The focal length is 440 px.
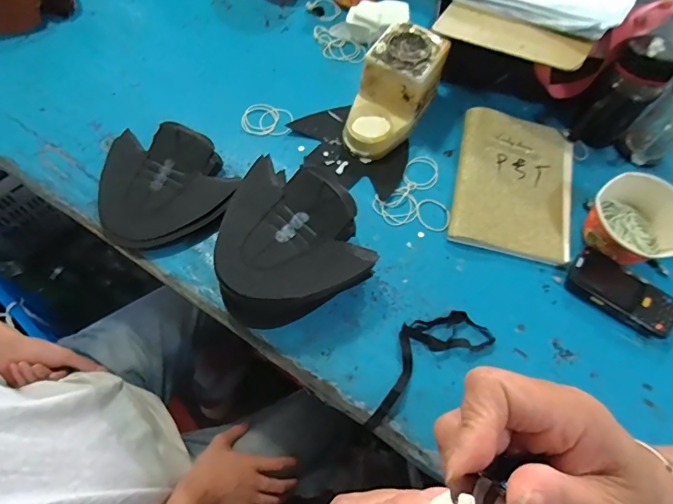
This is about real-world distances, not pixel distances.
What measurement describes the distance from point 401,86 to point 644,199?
15.34 inches

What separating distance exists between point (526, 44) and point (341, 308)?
1.579ft

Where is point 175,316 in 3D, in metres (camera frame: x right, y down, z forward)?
(-0.291, 0.117, 0.791)

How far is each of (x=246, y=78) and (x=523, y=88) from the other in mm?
488

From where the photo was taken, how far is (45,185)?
26.42 inches

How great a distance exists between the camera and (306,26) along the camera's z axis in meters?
0.85

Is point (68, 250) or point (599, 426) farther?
point (68, 250)

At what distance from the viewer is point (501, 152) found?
0.71 m

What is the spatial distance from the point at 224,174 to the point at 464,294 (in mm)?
409

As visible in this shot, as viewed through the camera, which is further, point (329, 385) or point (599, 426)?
point (329, 385)

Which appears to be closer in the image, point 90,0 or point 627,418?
point 627,418

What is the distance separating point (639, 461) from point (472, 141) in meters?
0.62

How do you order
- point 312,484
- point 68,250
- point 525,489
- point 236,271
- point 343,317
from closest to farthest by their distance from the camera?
point 525,489, point 236,271, point 343,317, point 312,484, point 68,250

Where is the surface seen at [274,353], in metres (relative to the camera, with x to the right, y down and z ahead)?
(-0.081, 0.134, 0.576)

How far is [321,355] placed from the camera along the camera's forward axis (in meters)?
0.57

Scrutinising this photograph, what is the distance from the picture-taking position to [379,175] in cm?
69.9

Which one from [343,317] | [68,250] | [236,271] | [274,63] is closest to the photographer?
[236,271]

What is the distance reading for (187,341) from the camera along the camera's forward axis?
31.58 inches

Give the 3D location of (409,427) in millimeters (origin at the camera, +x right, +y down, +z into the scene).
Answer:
(90, 218, 543)

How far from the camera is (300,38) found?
0.84 m

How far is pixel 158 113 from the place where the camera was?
746 millimetres

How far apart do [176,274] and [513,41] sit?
0.61 meters

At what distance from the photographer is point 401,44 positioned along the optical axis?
2.211 ft
